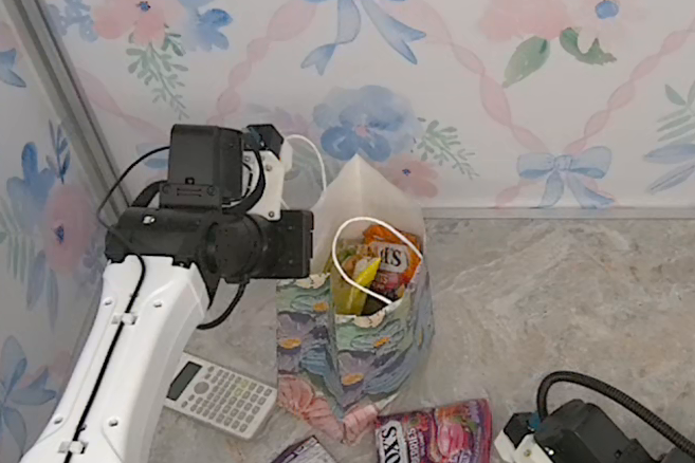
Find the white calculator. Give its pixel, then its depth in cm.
(236, 403), 100.1 cm
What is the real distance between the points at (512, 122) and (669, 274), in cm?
31.9
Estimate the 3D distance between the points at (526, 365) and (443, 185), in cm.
34.0
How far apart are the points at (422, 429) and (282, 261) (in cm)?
30.3
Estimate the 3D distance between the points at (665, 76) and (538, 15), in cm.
20.1
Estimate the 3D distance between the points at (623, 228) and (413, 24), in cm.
44.6
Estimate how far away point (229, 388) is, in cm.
101.3
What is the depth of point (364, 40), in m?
1.043
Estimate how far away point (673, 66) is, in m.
1.070
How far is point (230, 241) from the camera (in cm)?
62.0
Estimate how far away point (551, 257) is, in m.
1.181
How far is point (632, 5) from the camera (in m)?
1.009
